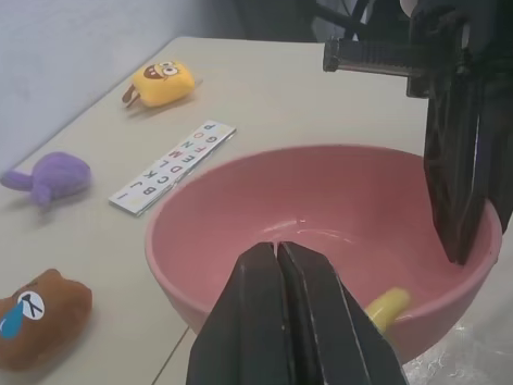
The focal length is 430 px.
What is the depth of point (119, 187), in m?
0.544
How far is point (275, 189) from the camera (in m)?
0.232
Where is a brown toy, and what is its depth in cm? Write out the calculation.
Position in the image: (30, 326)
Edges: (19, 289), (55, 354)
Size in pixels = sqrt((55 - 19)^2 + (354 - 289)^2) = 74 px
Real size: about 6.6 cm
Distance from the camera = focal length * real size / size in pixels = 430 * 6.6 / 74 = 38.4 cm
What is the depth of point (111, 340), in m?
0.385
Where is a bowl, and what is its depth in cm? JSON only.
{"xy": [351, 202], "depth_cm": 22.1}
